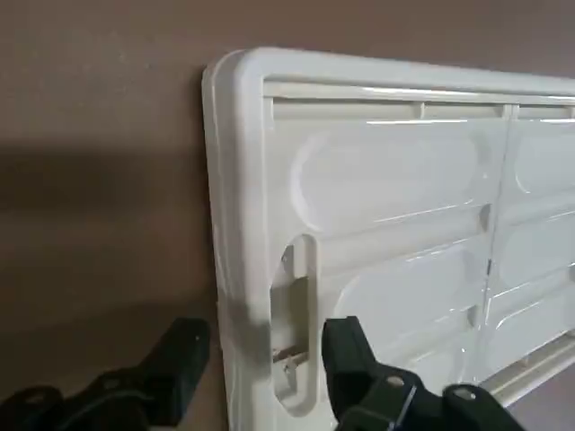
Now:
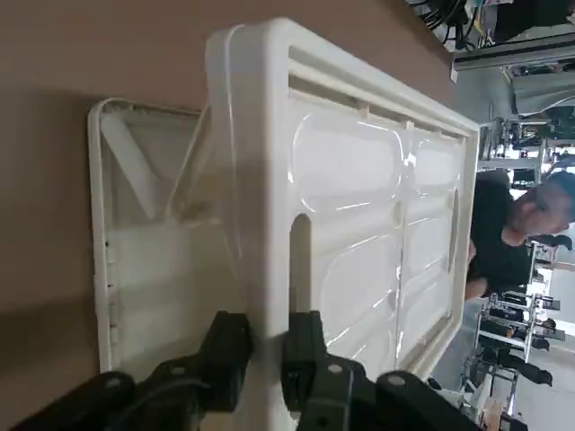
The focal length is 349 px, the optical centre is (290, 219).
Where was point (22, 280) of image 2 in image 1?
[135, 309]
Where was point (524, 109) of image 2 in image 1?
out of view
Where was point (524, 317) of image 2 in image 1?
out of view
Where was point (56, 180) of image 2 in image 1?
[166, 180]
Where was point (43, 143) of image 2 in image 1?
[148, 131]
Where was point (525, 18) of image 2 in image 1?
out of view
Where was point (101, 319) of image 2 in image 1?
[226, 353]
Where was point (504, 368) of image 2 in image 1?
out of view
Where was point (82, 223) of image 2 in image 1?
[200, 234]
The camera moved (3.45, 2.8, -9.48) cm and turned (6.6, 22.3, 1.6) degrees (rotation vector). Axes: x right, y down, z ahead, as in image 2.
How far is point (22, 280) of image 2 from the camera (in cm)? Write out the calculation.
In image 1: (135, 309)
Lens distortion: small
Corrected for the turn = (135, 309) rotated by (-6.6, -22.3, -1.6) degrees = (-84, 401)
Shift in y = 401 − 280 = 121 px
Pixels from centre = 401 − 219 = 182 px
Depth = (focal length × move down − pixels from centre × move ahead) / shift = (349 × 2.8 − 182 × (-9.48)) / 121 = (977.2 − (-1725.36)) / 121 = 2702.56 / 121 = 22.3 cm
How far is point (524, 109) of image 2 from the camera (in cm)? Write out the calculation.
In image 1: out of view, so can't triangulate
Depth by eye ≈ 588.5 cm
